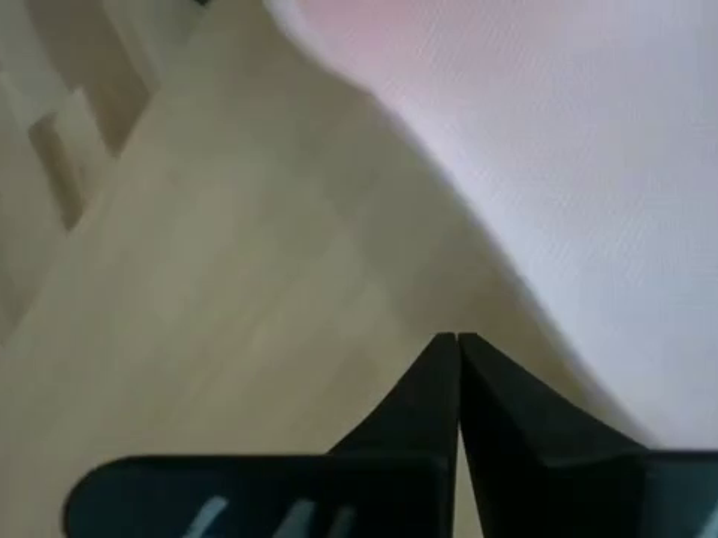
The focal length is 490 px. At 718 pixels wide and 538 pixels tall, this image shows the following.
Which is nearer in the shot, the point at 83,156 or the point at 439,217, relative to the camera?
the point at 439,217

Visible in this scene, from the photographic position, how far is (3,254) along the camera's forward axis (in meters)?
0.287

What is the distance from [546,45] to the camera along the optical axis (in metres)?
0.125

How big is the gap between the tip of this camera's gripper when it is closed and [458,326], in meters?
0.029

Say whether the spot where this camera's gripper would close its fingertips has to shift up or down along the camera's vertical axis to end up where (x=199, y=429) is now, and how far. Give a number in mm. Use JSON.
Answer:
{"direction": "down", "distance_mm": 37}

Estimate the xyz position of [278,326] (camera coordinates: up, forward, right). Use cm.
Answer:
(-1.9, 16.0, -2.5)

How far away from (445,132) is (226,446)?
12.5cm

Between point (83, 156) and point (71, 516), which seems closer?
point (71, 516)

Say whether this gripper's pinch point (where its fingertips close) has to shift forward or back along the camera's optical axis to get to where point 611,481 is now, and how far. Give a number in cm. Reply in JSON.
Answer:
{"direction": "back", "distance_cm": 6.9}

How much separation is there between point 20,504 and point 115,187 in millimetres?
135

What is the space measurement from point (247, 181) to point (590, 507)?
0.144 meters

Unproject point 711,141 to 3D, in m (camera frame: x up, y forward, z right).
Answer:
(0.032, 0.109, 0.086)

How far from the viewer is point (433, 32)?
138 mm

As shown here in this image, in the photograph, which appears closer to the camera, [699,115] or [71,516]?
[71,516]

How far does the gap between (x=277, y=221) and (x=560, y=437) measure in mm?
119

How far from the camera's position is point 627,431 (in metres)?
0.117

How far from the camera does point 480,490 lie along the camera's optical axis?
0.081 meters

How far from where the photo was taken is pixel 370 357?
0.482ft

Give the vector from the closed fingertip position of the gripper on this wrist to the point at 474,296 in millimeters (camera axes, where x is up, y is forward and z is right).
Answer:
(11, 27, 9)

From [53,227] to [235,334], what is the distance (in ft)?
0.529

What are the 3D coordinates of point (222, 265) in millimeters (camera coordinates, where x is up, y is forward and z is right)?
(1, 169, -45)

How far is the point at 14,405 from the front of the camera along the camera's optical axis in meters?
0.210

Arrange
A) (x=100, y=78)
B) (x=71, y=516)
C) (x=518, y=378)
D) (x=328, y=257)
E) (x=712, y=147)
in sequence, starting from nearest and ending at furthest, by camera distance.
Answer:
(x=71, y=516)
(x=518, y=378)
(x=712, y=147)
(x=328, y=257)
(x=100, y=78)

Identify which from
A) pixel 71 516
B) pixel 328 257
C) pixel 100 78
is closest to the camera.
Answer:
pixel 71 516

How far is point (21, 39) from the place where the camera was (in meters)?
0.277

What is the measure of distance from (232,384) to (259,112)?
9.0cm

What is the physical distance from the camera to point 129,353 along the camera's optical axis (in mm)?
185
